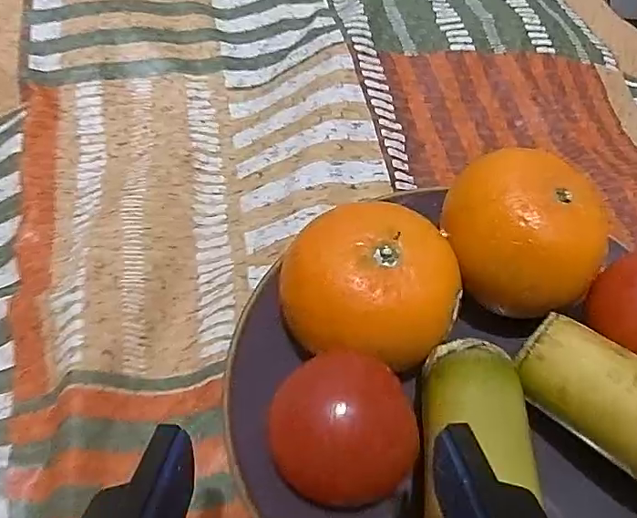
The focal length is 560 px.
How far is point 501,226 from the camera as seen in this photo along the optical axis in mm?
188

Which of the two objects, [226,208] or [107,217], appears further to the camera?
[226,208]

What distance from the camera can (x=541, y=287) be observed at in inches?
7.43

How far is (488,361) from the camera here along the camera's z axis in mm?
169

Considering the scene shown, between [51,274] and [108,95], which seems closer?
[51,274]

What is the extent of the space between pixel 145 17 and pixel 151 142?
96 millimetres

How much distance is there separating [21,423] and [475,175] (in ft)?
0.643

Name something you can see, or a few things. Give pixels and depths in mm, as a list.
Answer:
- striped patchwork blanket [132,218]: 239 mm
- dark round plate [254,345]: 198 mm
- greener banana [485,406]: 156 mm

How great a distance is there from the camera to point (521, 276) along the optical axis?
7.44 inches

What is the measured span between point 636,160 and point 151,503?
32.5 cm

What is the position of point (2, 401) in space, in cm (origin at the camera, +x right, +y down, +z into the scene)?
(-12.8, 5.6, 19.5)

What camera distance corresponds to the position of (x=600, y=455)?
178mm

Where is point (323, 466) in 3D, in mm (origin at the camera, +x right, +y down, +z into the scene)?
(2, 57, 148)

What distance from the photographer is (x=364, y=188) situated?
258mm

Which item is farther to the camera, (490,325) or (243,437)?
(490,325)

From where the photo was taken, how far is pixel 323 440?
0.149 meters

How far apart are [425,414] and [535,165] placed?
100mm

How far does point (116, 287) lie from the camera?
213 mm
